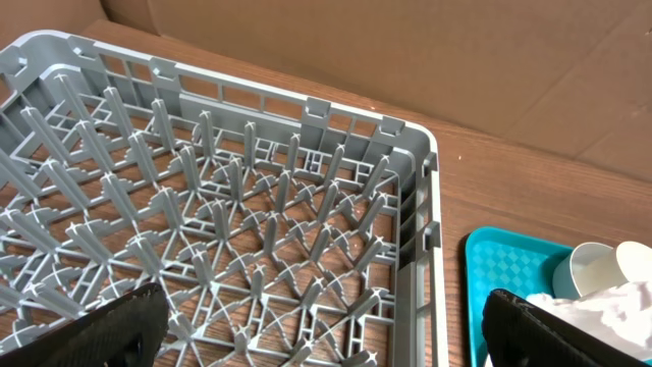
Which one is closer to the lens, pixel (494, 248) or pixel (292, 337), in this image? pixel (292, 337)
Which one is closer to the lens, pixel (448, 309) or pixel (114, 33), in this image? pixel (448, 309)
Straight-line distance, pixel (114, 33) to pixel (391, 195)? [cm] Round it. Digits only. 54
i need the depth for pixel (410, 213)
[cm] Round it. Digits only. 42
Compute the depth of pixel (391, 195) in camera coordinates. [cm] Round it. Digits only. 45
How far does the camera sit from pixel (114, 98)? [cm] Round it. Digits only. 39
